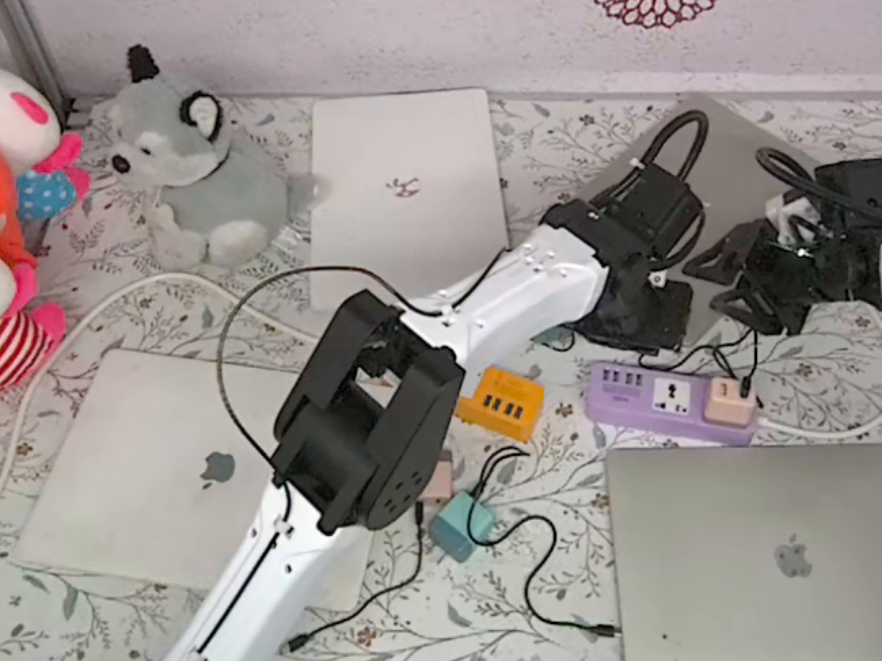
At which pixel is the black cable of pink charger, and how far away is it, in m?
(419, 517), 0.894 m
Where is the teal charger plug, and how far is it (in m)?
(464, 525), 0.866 m
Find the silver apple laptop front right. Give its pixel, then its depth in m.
(744, 570), 0.865 m
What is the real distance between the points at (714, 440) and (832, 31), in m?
0.546
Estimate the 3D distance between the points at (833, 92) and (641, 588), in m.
0.692
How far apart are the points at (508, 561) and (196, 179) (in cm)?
46.1
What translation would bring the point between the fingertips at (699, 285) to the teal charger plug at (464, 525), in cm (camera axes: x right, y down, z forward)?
-23.5, 19.2, -16.5
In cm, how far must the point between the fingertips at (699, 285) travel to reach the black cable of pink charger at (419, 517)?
36.4
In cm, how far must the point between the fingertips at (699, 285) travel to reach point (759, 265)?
10.7
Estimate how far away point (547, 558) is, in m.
0.885
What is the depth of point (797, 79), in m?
1.274
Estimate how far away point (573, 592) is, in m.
0.865
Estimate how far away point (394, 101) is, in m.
1.250
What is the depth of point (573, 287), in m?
0.722
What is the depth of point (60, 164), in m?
1.033
